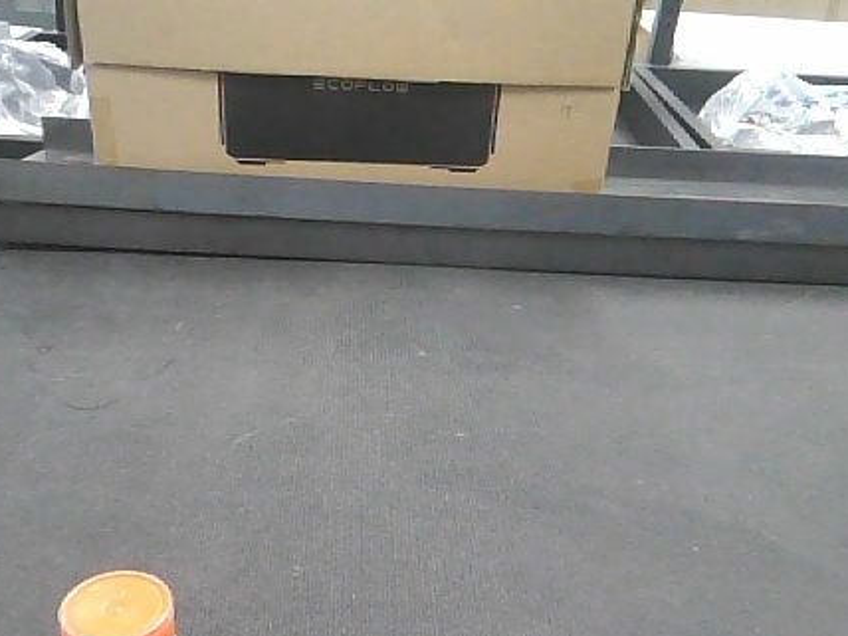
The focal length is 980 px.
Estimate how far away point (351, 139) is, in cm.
85.4
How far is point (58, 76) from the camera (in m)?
1.303
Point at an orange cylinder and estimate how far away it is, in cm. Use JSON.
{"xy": [117, 625], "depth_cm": 38.4}
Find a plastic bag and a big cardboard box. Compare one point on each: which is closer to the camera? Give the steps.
Plastic bag: pixel (765, 109), depth ≈ 151.1 cm
Big cardboard box: pixel (492, 94), depth ≈ 83.8 cm
Comparison: 83.8 < 151.1
Closer to the camera: big cardboard box
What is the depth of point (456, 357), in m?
0.751
